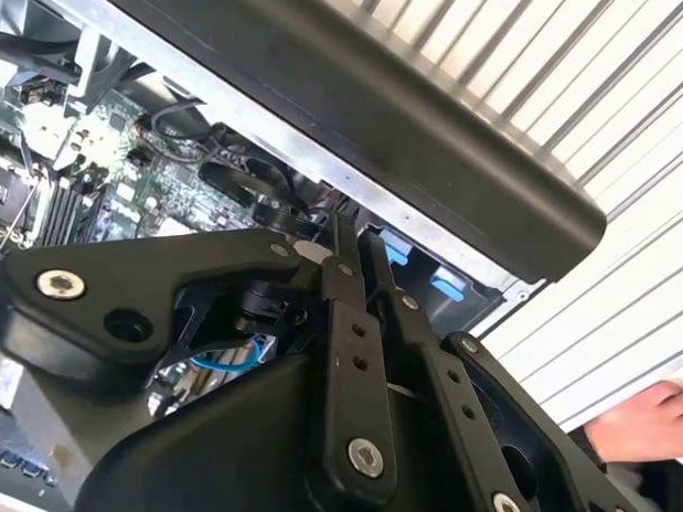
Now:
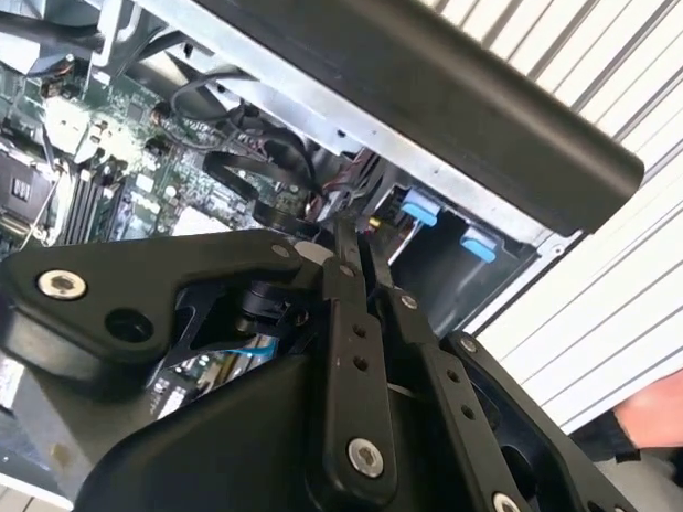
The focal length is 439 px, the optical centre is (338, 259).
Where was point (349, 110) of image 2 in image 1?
[323, 156]
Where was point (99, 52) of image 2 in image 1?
[76, 83]
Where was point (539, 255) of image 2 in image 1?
[504, 299]
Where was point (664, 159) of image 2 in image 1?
[636, 194]
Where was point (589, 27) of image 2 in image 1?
[568, 65]
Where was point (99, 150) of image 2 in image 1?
[80, 157]
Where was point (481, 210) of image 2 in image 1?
[450, 255]
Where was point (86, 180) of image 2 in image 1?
[65, 187]
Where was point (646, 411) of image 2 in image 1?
[613, 427]
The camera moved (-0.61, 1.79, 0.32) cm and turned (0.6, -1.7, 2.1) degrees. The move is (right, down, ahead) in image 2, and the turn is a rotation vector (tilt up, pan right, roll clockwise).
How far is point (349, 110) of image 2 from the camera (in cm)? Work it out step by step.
Same point in image 1: (323, 156)
Lens distortion: small
Without the rotation = (323, 156) rotated by (-0.6, 1.7, -2.1) degrees = (332, 161)
Shift in y = 161 - 110 = 51 px
Pixels from centre = 161 - 259 = -98 px
Depth = (focal length * move down - pixels from centre * move ahead) / shift = (439 * 1.79 - (-98) * 0.32) / 51 = (785.81 - (-31.36)) / 51 = 817.17 / 51 = 16.0 cm
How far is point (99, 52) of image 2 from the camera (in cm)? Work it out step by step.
Same point in image 1: (76, 83)
Lens distortion: small
Without the rotation = (76, 83) rotated by (-0.6, 1.7, -2.1) degrees = (88, 101)
Shift in y = 101 - 52 = 49 px
Pixels from centre = 101 - 259 = -158 px
Depth = (focal length * move down - pixels from centre * move ahead) / shift = (439 * 1.79 - (-158) * 0.32) / 49 = (785.81 - (-50.56)) / 49 = 836.37 / 49 = 17.1 cm
